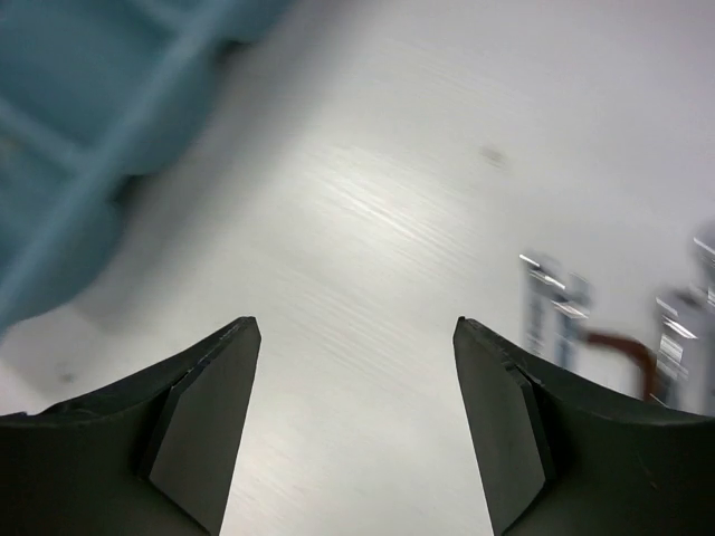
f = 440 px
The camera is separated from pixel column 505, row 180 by 30.4 centimeters.
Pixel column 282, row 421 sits 29.9 centimeters from the camera.
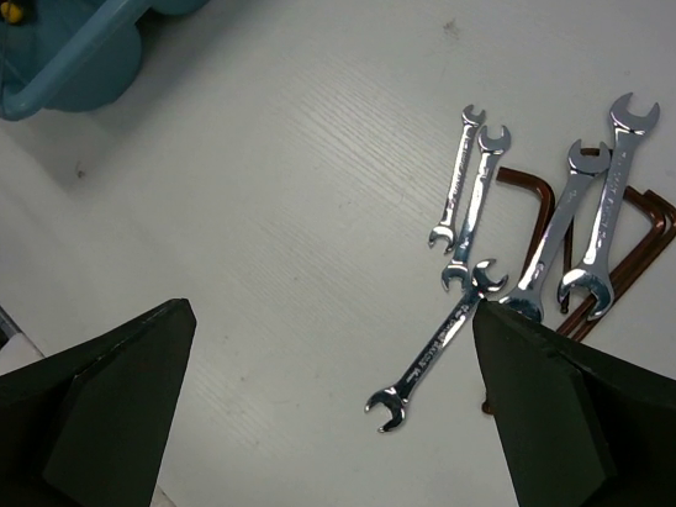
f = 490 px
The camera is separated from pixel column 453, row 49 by 39.7 centimeters.
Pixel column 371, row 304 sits 37.2 centimeters from the camera.
